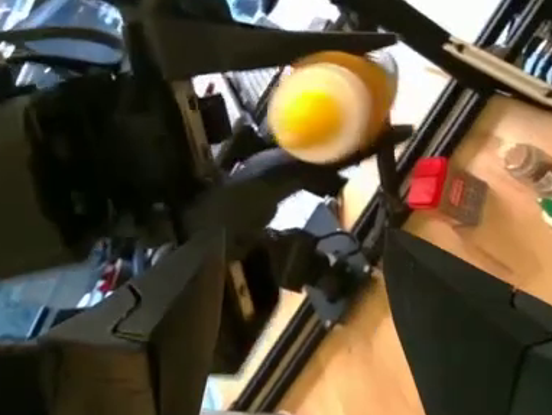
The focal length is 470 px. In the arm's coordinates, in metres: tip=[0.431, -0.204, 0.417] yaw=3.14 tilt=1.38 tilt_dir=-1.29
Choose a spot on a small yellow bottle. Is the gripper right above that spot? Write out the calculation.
Small yellow bottle: at (331, 101)
Going straight down, the gripper lands: right of the picture
Offset right in the picture: about 0.016 m, ignoring height (the point only appears left of the landing spot because of the viewpoint)
Offset up in the picture: about 0.045 m
Picture right, in the arm's axes = (cos(yaw), sin(yaw)) = (cos(3.14), sin(3.14)) = (-1.000, 0.002)
Picture up, in the arm's axes = (-sin(yaw), cos(yaw)) = (-0.002, -1.000)
Move = offset right * picture right + offset up * picture up = 0.016 * (-1.000, 0.002) + 0.045 * (-0.002, -1.000) = (-0.016, -0.045) m
Goal = tip + move = (0.431, -0.204) + (-0.016, -0.045) = (0.415, -0.249) m
Distance to move = sqrt((-0.016)^2 + (-0.045)^2) = 0.048 m
Lined up (within 0.02 m)? 0.048 >= 0.02, so no
